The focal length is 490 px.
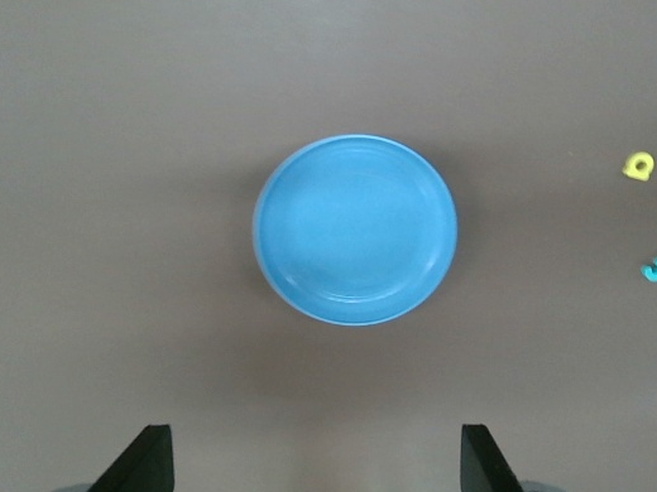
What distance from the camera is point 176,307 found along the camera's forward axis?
21.02 inches

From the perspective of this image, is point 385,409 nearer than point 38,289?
No

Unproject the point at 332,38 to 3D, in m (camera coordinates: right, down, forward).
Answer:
(0.004, -0.188, 0.444)

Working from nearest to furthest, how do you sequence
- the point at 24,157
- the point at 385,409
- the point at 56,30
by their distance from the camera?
the point at 56,30, the point at 24,157, the point at 385,409

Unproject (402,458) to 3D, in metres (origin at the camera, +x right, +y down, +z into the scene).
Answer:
(0.092, 0.265, 0.601)

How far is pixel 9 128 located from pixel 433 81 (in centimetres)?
40.3

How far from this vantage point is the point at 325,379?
0.563 metres

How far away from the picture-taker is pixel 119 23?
0.442 metres

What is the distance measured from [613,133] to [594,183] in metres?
0.052

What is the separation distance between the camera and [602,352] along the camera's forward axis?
55.1 centimetres

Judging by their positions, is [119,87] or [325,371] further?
[325,371]

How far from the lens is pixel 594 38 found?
1.448 feet

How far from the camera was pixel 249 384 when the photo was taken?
1.857ft

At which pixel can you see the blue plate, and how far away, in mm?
(355,228), 499 mm

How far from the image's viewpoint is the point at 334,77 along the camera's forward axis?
45.5cm

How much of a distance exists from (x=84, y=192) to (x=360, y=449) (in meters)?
0.427

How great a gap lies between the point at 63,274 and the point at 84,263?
0.087ft

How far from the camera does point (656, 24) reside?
437mm
